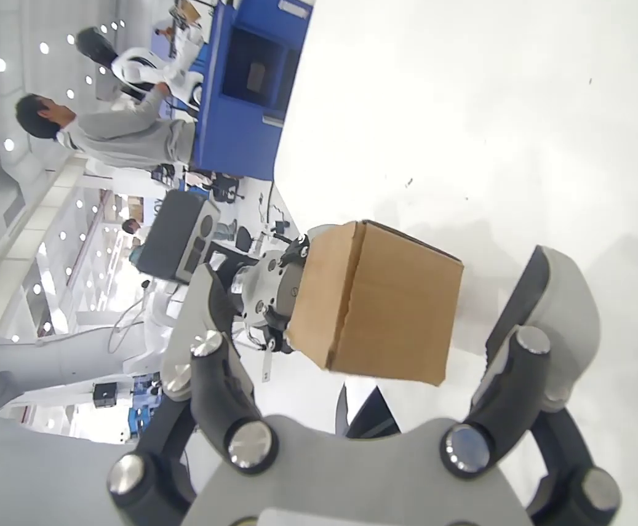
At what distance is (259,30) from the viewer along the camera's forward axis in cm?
97.1

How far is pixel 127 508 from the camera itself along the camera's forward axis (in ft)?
0.207

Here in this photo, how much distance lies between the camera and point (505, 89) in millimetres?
198

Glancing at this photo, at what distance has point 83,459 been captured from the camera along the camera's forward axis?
42.5cm

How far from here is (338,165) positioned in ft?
1.390

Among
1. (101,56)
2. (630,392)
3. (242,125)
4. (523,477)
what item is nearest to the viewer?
(630,392)

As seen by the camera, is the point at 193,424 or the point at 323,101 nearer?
the point at 193,424

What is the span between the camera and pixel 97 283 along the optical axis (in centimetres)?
513.0

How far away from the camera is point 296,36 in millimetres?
985

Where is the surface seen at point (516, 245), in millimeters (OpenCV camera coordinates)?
(142, -13, 192)

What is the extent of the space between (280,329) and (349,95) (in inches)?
13.51

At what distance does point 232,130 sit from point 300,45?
41.0 centimetres

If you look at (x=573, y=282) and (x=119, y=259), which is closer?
(x=573, y=282)

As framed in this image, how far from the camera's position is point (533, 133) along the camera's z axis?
18.0 centimetres

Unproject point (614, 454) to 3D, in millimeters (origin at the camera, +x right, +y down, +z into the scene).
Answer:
(163, 108, 140)

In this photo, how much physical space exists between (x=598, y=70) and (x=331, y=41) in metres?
0.439
